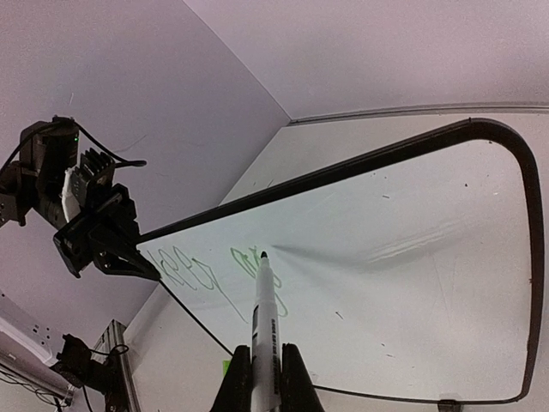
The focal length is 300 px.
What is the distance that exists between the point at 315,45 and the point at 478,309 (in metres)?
0.577

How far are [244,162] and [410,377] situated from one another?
0.694 metres

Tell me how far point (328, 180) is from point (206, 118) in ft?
2.216

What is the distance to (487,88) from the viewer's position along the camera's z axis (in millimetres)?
360

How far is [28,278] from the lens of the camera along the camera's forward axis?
54.4 cm

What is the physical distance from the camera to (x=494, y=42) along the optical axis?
29.1 cm

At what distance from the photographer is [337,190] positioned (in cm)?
11.0

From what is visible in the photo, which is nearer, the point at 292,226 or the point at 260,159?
the point at 292,226

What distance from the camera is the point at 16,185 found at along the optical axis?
0.853 ft

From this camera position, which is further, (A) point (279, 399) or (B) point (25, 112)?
(B) point (25, 112)

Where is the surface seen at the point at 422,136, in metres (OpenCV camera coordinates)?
(0.048, -0.022, 0.082)

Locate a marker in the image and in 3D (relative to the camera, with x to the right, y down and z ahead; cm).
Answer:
[261,318], at (-0.3, 4.3, 10.8)

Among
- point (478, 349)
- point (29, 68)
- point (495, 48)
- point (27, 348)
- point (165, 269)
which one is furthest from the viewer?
point (29, 68)

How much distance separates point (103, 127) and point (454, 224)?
70.4cm

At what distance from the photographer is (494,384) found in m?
0.127

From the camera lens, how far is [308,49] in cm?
56.2

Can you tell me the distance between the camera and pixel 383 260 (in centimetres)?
11.9

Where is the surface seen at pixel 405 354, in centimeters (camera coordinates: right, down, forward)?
(8.3, 8.9, 15.1)
